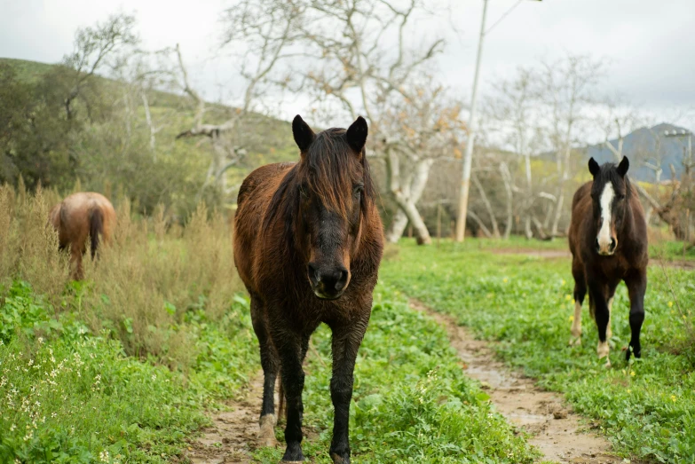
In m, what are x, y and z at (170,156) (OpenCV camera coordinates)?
(-6.31, -2.69, 19.92)

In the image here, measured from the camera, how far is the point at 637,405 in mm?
4508

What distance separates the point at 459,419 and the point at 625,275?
3.47 metres

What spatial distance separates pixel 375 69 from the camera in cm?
2497

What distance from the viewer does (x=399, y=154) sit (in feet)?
100

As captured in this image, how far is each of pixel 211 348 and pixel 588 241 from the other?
4.62 m

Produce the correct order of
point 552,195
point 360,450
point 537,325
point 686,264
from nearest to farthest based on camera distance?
point 360,450
point 537,325
point 686,264
point 552,195

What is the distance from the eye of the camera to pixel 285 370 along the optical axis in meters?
3.88

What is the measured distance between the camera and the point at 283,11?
22891 mm

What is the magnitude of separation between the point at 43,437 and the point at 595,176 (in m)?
5.97

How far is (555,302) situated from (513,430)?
5141mm

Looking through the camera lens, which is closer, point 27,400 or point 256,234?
point 27,400

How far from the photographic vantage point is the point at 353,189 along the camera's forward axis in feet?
10.9

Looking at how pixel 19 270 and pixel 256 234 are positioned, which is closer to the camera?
pixel 256 234

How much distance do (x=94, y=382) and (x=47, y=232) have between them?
1987mm

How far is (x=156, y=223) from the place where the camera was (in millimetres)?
7980

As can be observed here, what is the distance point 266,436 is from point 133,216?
7.72 metres

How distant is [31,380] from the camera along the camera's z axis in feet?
12.8

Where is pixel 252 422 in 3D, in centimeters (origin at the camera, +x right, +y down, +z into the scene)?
(-83, 168, 490)

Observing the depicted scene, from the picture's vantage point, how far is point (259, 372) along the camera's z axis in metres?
6.55

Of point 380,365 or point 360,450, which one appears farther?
point 380,365

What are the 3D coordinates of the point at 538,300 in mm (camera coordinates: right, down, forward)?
(3273, 1172, 9570)

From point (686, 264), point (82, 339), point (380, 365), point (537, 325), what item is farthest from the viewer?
point (686, 264)
